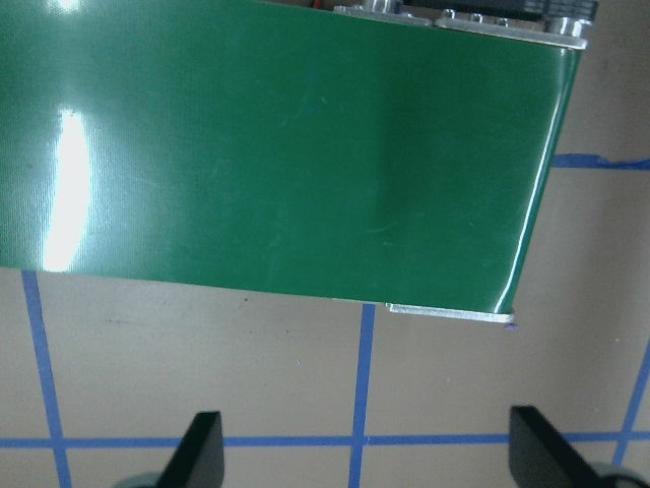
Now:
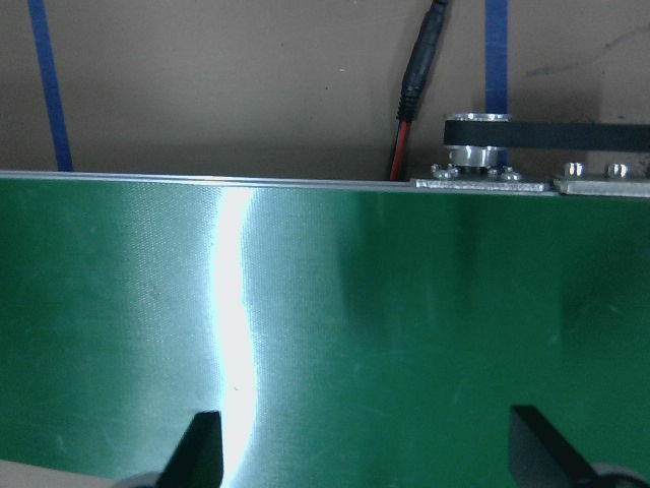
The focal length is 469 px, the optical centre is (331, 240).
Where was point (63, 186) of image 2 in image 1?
out of view
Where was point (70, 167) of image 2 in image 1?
out of view
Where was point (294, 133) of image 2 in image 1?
out of view
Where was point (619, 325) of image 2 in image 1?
[461, 130]
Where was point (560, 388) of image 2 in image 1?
[422, 176]
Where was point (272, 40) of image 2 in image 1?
out of view
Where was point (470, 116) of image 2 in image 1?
out of view
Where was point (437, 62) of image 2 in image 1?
out of view
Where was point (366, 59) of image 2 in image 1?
out of view
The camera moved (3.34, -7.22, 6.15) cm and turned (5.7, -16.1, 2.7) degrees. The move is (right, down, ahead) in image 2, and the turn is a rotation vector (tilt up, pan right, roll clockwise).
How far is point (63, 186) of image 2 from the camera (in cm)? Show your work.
In image 1: out of view, so can't triangulate
Depth ≈ 20.5 cm
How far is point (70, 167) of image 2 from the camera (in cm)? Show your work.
In image 1: out of view, so can't triangulate
Depth ≈ 28.0 cm
